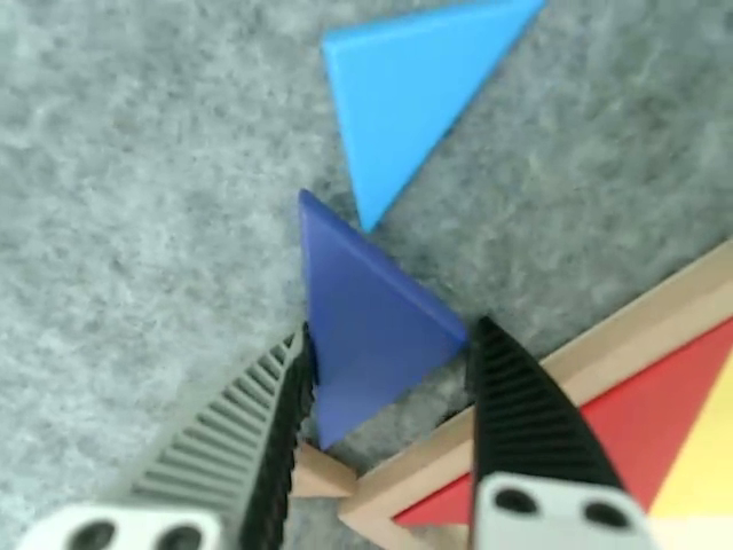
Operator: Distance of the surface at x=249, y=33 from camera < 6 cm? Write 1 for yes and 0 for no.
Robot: 0
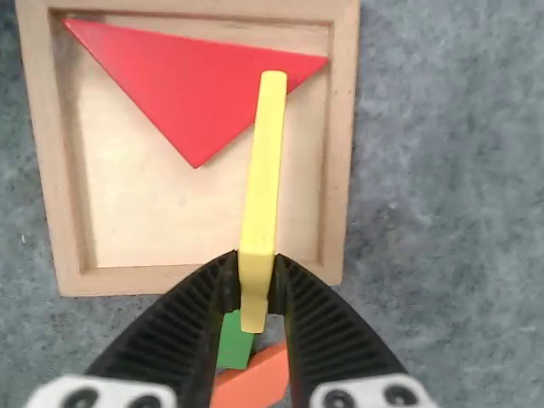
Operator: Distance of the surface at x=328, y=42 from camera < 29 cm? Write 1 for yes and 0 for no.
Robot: 1
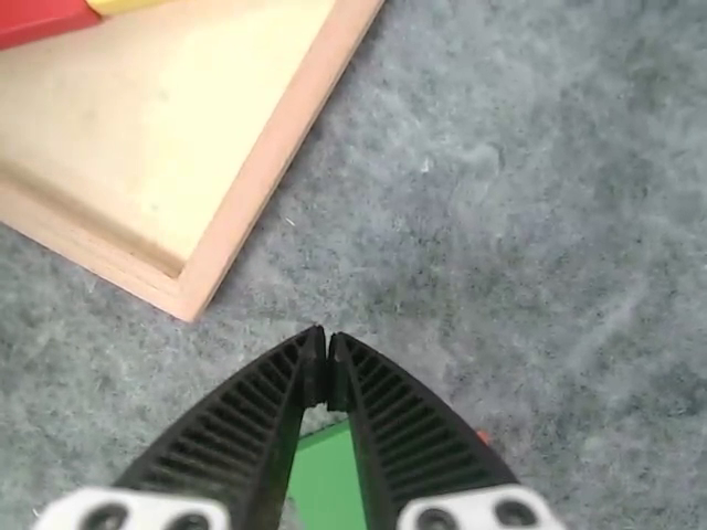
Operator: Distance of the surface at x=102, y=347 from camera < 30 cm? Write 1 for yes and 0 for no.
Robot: 1
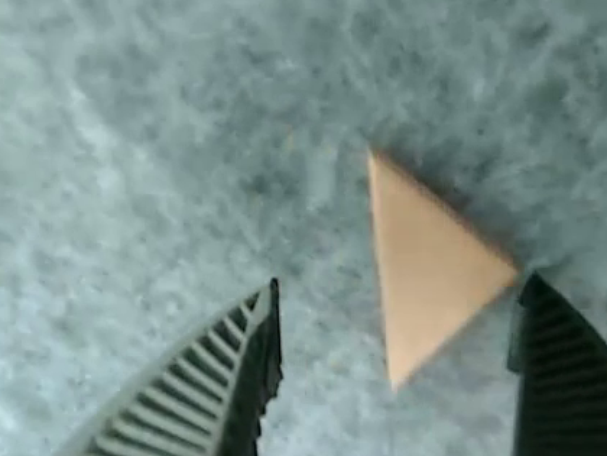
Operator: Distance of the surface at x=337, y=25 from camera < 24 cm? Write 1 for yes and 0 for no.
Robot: 1
